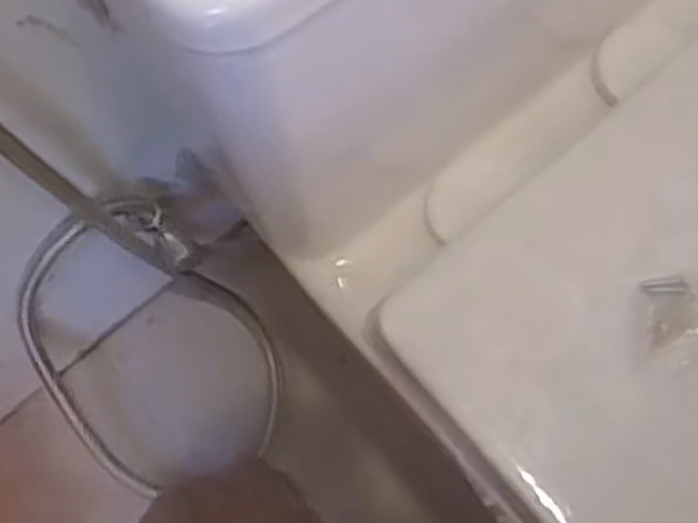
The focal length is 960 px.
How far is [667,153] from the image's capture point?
0.53 metres

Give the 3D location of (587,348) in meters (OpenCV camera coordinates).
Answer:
(0.125, 0.045, 0.497)

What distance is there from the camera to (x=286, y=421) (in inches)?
36.81

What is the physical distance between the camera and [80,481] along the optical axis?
0.89 meters

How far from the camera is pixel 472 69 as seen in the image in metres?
0.55

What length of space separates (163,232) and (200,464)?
27.7 centimetres

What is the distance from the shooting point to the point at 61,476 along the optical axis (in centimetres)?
89.5

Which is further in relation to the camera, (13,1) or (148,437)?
(148,437)

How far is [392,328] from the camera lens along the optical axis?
49.9cm

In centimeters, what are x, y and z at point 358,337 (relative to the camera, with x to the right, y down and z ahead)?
(0.6, 4.3, 55.3)

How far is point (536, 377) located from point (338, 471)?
0.47 meters

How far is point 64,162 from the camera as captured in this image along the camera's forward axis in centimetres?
66.2

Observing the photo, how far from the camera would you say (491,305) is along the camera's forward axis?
0.51 m

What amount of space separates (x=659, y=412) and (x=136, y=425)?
592 mm

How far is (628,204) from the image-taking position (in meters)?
0.52

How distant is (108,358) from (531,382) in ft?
1.82

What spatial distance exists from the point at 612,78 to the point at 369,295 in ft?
0.64

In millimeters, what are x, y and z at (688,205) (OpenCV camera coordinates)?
(187, -31, 515)

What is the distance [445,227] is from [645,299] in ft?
0.40

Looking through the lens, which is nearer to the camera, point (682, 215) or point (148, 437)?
point (682, 215)

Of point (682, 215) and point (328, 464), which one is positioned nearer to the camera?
point (682, 215)
